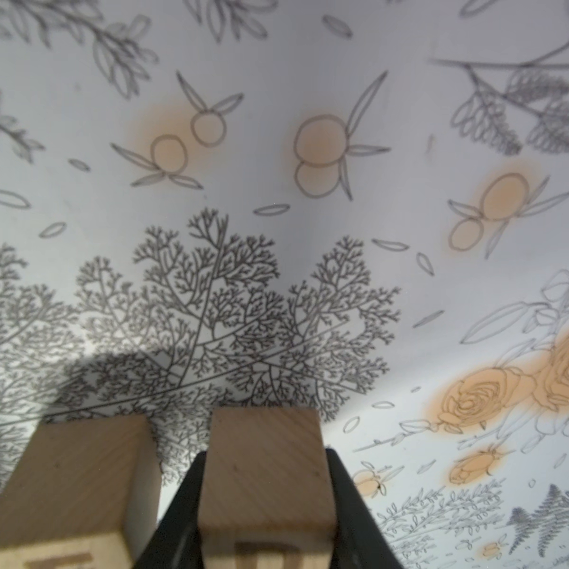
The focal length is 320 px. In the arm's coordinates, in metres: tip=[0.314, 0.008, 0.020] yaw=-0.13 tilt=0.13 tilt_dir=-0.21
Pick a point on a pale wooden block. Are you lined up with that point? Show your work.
Pale wooden block: pixel (265, 508)
Where the gripper would land: (260, 441)
Gap right in the picture ≈ -0.002 m
Gap up in the picture ≈ 0.018 m (measured parallel to the ground, though from here the point appears below the landing spot)
Picture right, in the arm's axes = (cos(yaw), sin(yaw)) = (cos(-0.13), sin(-0.13)) = (0.992, -0.130)
Picture up, in the arm's axes = (-sin(yaw), cos(yaw)) = (0.130, 0.992)
Move = gap right * picture right + gap up * picture up = -0.002 * (0.992, -0.130) + 0.018 * (0.130, 0.992) = (0.000, 0.018) m
Goal = tip + move = (0.314, 0.008) + (0.000, 0.018) = (0.314, 0.026) m
Length of the move = sqrt(0.000^2 + 0.018^2) = 0.018 m
Lined up (within 0.02 m)? 0.018 < 0.02, so yes
